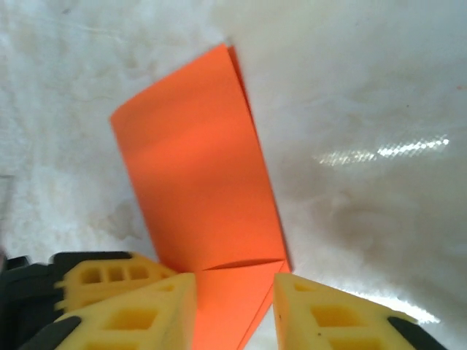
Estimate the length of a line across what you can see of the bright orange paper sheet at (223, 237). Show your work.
True size ~ 13.4 cm
Opposite edges: (168, 76), (255, 327)
Size in pixels = sqrt((255 - 168)**2 + (327 - 76)**2) = 266 px
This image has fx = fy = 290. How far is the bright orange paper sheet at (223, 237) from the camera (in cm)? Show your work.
Distance = focal length * true size / size in pixels = 290 * 13.4 / 266 = 14.6 cm
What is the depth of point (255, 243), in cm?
13.0
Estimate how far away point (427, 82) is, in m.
0.082
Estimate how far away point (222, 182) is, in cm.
13.7
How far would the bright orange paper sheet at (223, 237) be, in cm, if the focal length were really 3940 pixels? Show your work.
Distance = focal length * true size / size in pixels = 3940 * 13.4 / 266 = 198.5 cm
